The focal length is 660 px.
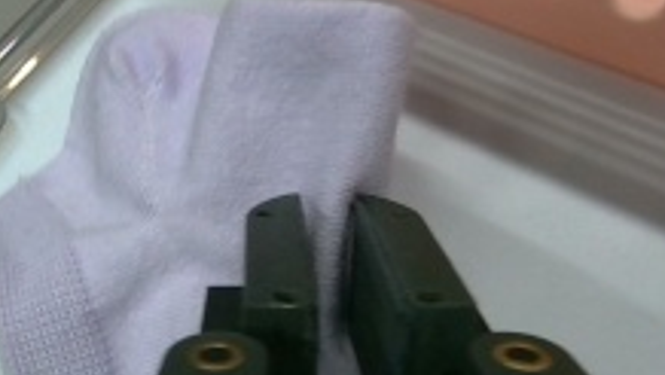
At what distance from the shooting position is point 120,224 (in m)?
0.112

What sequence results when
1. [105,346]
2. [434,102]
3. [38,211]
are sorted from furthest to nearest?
[434,102]
[38,211]
[105,346]

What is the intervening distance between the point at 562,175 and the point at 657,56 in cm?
2.7

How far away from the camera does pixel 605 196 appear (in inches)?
5.08

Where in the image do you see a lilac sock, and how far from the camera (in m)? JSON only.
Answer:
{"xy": [205, 175], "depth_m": 0.107}

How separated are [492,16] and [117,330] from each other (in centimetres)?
9.9

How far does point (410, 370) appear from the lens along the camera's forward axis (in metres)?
0.074

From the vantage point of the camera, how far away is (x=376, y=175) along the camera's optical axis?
4.08 inches

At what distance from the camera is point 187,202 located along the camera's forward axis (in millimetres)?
108

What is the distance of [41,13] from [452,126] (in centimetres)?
11.1

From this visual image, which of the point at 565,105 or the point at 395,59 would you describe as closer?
the point at 395,59

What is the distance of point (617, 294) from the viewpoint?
120mm

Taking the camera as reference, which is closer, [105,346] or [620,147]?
[105,346]

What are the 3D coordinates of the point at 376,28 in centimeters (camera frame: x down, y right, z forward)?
(-2.4, 0.6, 10.2)

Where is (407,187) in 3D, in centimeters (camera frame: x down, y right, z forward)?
(0.0, 1.5, 13.5)

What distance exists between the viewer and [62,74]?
160 millimetres

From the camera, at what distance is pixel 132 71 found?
125 mm

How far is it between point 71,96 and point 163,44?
0.141 ft
